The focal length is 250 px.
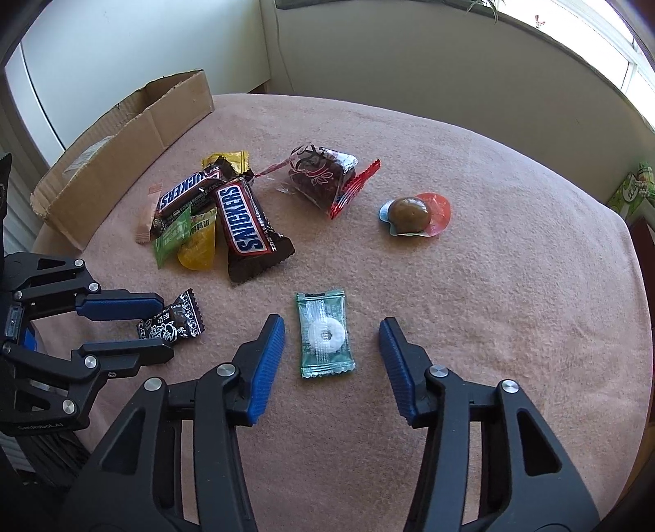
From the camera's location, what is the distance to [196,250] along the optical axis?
0.140 metres

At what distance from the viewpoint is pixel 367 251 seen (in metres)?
0.150

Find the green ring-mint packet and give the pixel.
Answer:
(326, 334)

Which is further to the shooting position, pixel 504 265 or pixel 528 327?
pixel 504 265

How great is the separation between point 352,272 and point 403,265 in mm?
31

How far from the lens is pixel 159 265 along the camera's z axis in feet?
0.484

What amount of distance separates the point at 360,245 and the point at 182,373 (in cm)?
13.0

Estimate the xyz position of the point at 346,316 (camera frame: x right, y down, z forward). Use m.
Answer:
(0.009, 0.031, 0.130)

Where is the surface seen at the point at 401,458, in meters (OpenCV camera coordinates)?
(0.034, 0.093, 0.086)

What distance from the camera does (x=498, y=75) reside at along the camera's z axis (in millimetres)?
374

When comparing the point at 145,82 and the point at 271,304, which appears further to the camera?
the point at 145,82

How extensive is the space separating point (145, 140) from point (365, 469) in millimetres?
323

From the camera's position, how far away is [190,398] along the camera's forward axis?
6.4cm

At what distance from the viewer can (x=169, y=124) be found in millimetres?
213

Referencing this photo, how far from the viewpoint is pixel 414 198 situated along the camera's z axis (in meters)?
0.151

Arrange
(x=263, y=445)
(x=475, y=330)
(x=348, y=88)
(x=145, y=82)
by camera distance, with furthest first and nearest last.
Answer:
1. (x=348, y=88)
2. (x=145, y=82)
3. (x=475, y=330)
4. (x=263, y=445)

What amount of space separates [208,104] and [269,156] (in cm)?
16.3

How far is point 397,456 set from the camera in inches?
3.40
